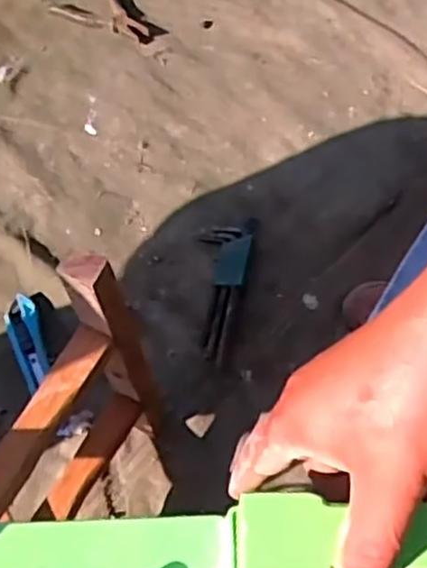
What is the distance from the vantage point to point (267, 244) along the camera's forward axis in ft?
2.706

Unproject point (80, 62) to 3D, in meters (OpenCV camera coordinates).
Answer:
(-0.182, -0.304, 0.982)

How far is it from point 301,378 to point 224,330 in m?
0.440

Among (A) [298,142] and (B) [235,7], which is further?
(B) [235,7]

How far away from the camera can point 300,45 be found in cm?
97.7

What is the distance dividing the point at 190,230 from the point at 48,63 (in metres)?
0.346

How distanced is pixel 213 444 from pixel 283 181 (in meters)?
0.332

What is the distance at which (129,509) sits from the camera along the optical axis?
2.271 ft

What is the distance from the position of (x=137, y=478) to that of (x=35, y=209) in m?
0.347

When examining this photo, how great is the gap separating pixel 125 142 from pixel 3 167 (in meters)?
0.155

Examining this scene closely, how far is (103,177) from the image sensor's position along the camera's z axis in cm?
87.8

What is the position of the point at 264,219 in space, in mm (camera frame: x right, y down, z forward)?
(60, -76, 843)

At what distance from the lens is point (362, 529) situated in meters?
0.296

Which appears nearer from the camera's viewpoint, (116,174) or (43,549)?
(43,549)

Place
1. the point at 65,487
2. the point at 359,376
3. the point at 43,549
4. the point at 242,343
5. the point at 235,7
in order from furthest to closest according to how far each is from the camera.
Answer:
the point at 235,7 > the point at 242,343 > the point at 65,487 > the point at 43,549 > the point at 359,376

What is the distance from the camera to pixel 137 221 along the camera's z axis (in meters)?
0.853

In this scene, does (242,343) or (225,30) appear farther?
(225,30)

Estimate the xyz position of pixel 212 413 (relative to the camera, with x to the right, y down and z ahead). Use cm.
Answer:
(-0.1, 13.0, 72.4)

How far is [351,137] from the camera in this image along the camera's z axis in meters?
0.892

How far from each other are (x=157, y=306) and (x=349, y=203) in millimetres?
263

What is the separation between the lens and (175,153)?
0.911 metres

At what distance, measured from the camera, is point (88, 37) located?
995 millimetres

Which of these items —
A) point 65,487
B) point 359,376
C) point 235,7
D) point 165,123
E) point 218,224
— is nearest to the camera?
point 359,376
